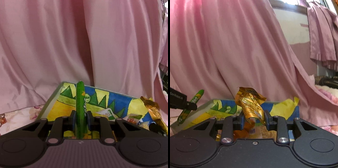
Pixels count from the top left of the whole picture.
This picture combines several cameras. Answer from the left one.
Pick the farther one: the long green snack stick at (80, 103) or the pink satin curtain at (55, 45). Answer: The pink satin curtain
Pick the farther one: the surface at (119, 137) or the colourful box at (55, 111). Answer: The colourful box at (55, 111)
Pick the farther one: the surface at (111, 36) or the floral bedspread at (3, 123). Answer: The surface at (111, 36)
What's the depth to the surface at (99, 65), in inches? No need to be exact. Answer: ~11 in
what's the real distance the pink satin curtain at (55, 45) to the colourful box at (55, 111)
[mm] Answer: ~197 mm
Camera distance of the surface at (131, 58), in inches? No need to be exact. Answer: ~12 in
